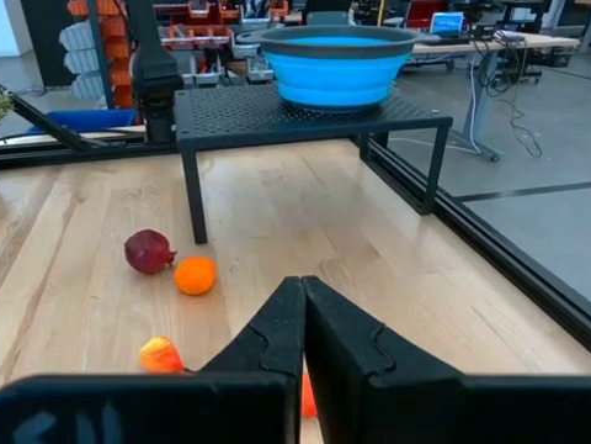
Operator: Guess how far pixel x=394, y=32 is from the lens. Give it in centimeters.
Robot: 53.3
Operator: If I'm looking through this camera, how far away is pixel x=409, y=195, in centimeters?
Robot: 59.9
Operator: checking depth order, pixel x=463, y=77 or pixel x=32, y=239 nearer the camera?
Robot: pixel x=32, y=239
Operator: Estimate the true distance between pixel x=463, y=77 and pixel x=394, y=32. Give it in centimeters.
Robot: 484.9
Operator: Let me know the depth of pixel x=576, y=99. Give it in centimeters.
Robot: 432.6
